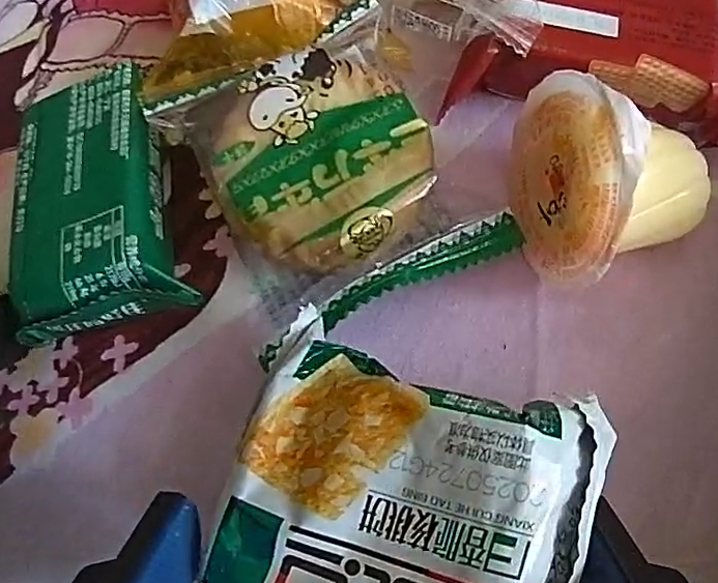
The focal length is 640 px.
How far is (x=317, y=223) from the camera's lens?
13.2 centimetres

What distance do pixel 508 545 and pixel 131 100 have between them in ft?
0.455

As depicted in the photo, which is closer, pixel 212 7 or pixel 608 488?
pixel 608 488

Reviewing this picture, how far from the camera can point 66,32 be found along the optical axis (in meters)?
0.212

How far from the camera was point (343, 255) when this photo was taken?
0.439ft

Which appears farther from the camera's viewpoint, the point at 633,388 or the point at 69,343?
the point at 69,343

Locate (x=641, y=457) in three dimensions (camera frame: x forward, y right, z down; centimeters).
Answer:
(12.0, 5.8, 3.4)

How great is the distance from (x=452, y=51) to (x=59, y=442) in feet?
0.468

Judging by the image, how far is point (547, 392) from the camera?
0.129 meters

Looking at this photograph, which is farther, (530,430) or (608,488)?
(608,488)

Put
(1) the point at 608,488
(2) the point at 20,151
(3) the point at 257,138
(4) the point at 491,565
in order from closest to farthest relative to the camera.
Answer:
(4) the point at 491,565, (1) the point at 608,488, (3) the point at 257,138, (2) the point at 20,151

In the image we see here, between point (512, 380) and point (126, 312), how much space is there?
9.0 cm

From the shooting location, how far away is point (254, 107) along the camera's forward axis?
0.139 metres

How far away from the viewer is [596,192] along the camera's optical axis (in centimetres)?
11.7

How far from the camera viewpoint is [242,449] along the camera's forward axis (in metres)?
0.109

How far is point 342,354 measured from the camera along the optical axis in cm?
11.2

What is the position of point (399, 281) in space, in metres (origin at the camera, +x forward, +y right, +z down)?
(0.141, 0.009, -0.002)

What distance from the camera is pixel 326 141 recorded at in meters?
0.137

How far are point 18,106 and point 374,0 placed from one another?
0.449 ft

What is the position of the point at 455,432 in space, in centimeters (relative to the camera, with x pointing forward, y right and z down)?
(9.8, 1.5, 2.2)

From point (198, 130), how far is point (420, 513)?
0.327 feet

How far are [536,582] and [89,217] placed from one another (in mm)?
124

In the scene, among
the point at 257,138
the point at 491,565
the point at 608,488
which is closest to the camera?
the point at 491,565
